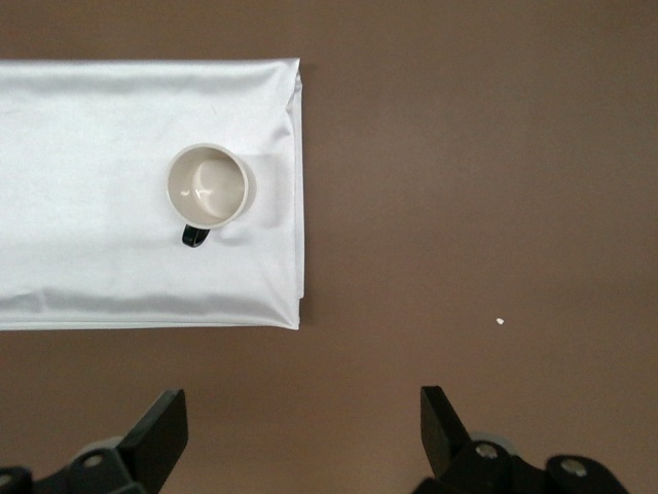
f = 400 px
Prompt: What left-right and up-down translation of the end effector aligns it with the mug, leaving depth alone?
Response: 14.9 centimeters left; 10.8 centimeters up.

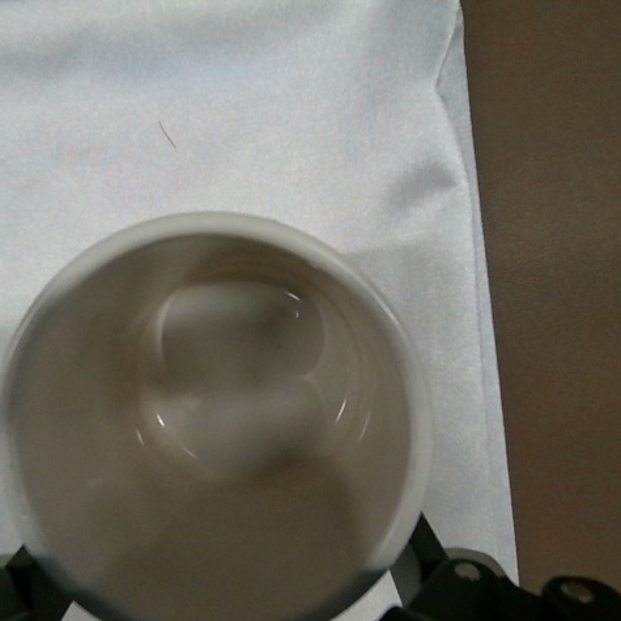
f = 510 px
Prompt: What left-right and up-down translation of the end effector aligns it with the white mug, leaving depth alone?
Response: 1.0 centimeters left; 1.8 centimeters up.

